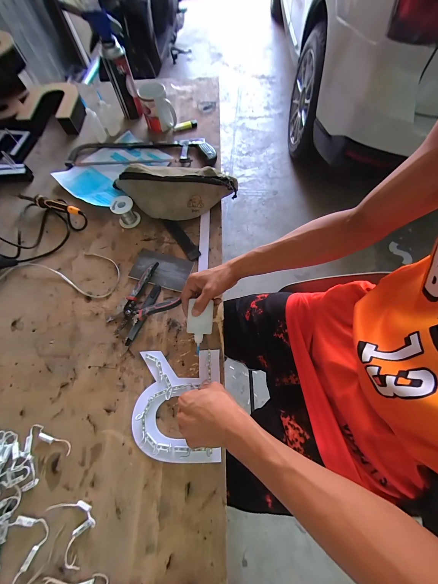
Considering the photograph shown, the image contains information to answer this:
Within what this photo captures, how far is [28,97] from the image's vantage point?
0.795 meters

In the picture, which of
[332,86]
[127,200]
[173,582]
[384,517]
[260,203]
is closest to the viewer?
[384,517]

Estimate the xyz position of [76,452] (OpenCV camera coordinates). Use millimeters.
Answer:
(-246, 277, 385)

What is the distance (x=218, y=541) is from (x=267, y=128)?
248.3 centimetres

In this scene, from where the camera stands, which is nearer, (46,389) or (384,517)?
(384,517)

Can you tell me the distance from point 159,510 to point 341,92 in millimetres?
1569

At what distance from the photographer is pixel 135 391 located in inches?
16.57

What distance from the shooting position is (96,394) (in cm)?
42.1

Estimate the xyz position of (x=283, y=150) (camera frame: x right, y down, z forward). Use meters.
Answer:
(0.526, -1.148, 1.804)

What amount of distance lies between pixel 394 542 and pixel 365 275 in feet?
1.447

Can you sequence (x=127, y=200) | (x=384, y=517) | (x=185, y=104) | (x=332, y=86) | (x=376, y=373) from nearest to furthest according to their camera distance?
(x=384, y=517)
(x=376, y=373)
(x=127, y=200)
(x=185, y=104)
(x=332, y=86)

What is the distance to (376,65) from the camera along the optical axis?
2.751ft

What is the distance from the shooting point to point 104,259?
537 millimetres

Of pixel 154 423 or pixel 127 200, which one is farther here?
pixel 127 200

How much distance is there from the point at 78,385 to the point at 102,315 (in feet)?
0.466

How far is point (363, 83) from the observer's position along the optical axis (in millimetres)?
911

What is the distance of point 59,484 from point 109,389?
0.504ft

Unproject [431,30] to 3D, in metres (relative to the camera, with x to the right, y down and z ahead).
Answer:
(0.783, -0.964, 0.820)

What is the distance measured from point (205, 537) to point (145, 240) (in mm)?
569

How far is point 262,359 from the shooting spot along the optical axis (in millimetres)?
471

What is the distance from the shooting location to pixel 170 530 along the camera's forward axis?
0.339 m

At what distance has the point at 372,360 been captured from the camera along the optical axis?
28.1 centimetres
